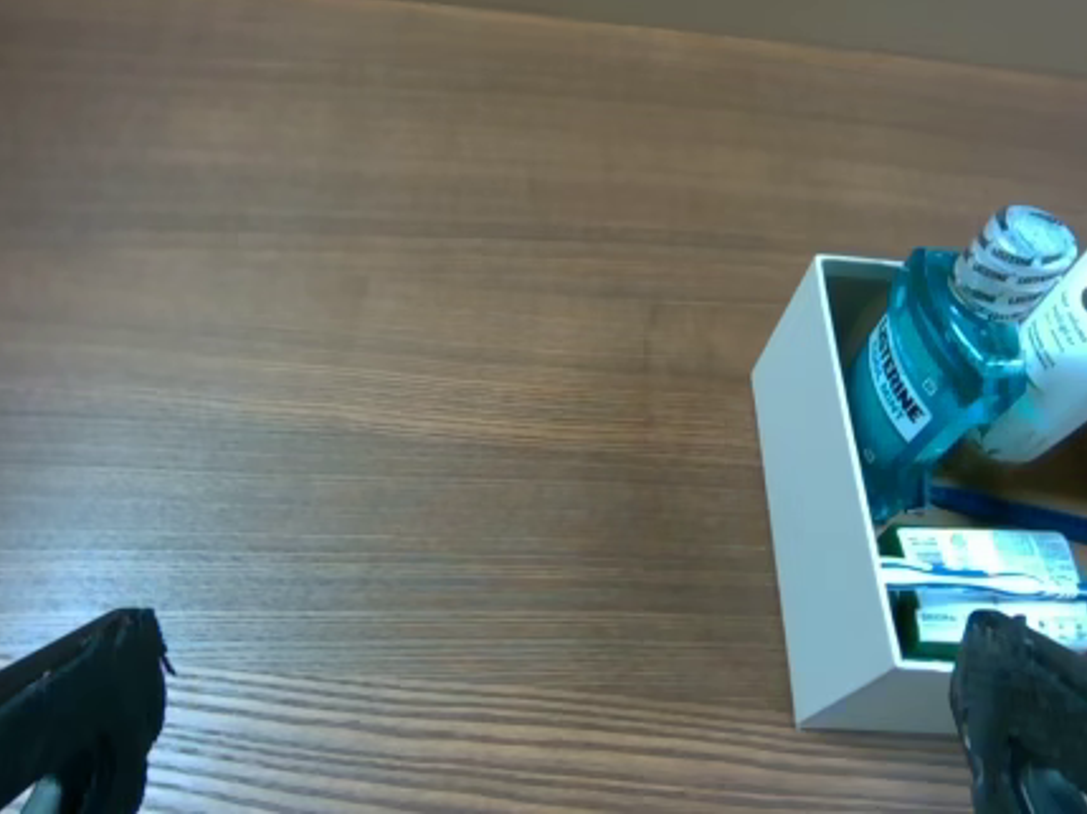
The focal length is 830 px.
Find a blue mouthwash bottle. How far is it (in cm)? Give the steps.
Location: (936, 371)
Edges: (876, 326), (1019, 398)
Size in the image = √((1019 - 876)² + (398 - 326)²) = 160 px
True size ≈ 6.6 cm
Distance from the camera = focal length · true size / size in the image = 830 · 6.6 / 160 = 34.2 cm
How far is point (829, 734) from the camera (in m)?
0.356
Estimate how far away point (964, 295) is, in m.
0.312
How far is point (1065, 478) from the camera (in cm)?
43.9
